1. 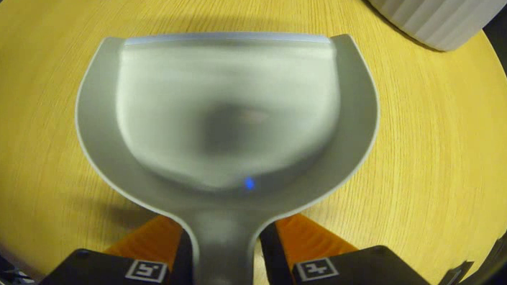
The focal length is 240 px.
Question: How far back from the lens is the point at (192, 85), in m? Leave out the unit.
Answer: 0.156

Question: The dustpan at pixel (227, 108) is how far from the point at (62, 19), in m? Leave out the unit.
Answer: 0.265

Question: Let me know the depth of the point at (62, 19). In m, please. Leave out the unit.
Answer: 0.175

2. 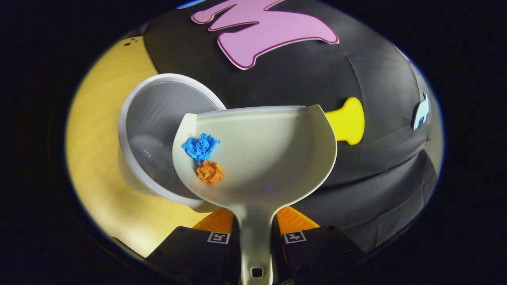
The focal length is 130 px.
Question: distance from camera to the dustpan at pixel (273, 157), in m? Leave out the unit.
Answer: 0.152

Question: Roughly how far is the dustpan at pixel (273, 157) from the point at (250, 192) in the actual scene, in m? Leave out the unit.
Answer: 0.054

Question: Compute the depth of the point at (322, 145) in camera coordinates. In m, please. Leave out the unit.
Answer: 0.144

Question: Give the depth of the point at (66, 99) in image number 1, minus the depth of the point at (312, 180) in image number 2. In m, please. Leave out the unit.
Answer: 0.030

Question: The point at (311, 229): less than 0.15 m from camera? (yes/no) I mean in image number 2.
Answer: yes

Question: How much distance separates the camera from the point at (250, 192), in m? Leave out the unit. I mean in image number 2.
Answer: 0.138

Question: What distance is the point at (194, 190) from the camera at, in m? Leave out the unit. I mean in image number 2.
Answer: 0.109

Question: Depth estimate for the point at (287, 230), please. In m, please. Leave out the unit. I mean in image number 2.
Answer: 0.074

